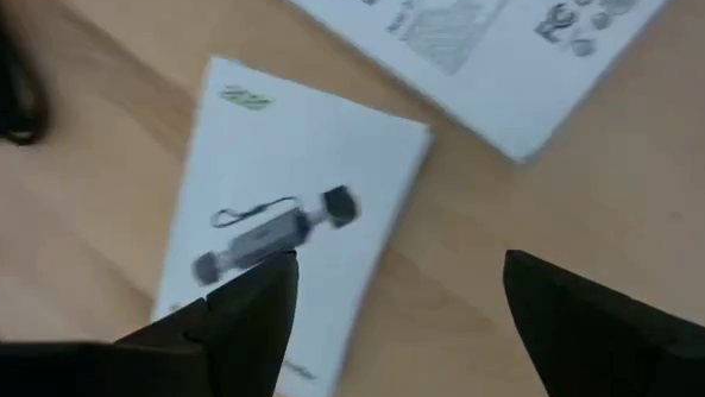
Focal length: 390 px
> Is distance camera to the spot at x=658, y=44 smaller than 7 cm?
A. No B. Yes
A.
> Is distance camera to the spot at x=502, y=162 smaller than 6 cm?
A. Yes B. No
B.
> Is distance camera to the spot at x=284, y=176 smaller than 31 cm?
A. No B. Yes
B.
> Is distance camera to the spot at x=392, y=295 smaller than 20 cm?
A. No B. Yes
B.
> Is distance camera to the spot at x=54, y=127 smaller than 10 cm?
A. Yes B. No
B.
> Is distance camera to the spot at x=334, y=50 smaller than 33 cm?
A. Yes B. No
A.
